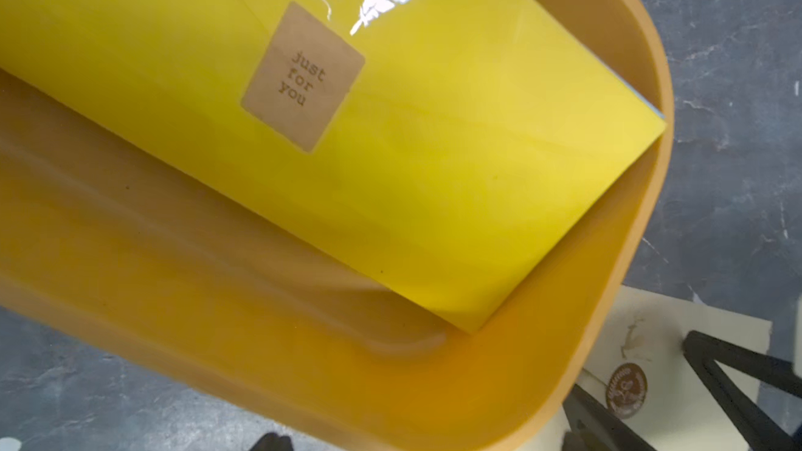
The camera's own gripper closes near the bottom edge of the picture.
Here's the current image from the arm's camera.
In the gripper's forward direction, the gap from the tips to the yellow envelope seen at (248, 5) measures 6.9 centimetres.
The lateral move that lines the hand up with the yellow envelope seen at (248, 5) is 5.1 centimetres left.
